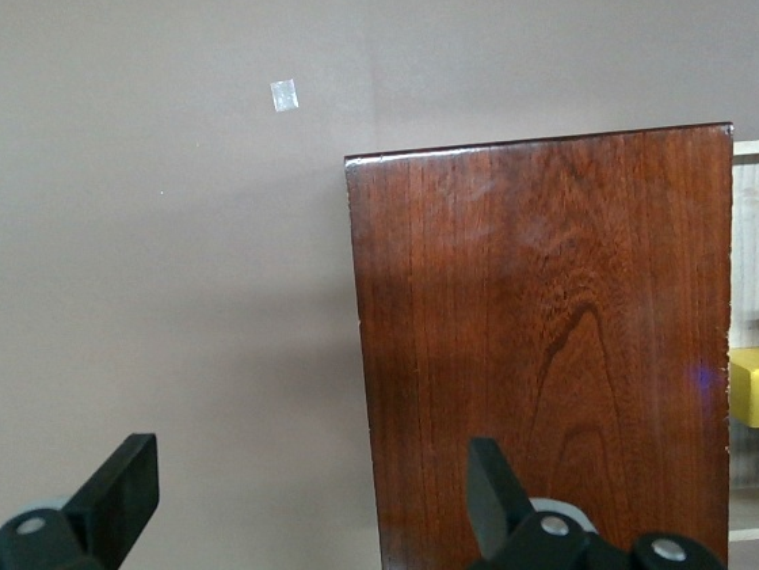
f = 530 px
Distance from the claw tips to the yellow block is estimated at 43.1 cm.
